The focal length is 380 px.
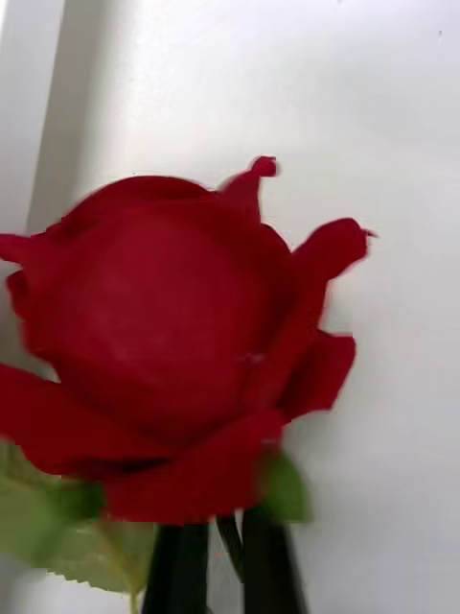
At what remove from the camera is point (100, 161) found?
13.6 cm

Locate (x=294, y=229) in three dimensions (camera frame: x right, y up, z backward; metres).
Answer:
(0.024, 0.028, -0.134)

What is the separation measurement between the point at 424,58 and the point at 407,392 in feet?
0.413

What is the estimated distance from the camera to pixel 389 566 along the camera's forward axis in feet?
0.399

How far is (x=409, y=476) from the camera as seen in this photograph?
12.5cm

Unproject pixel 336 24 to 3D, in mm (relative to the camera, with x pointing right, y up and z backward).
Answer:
(42, 109, -143)

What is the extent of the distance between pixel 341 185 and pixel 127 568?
5.75 inches

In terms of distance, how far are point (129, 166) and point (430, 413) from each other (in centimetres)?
13.7

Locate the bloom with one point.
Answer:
[162, 326]

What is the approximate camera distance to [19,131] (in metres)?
0.111

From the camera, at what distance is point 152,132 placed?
13.7 cm

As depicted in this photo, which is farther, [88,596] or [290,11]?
[290,11]

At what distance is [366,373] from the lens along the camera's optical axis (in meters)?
0.128

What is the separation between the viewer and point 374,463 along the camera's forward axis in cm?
12.5

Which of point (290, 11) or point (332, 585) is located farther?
point (290, 11)

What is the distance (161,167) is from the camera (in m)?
0.136

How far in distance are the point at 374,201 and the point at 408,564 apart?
123 mm
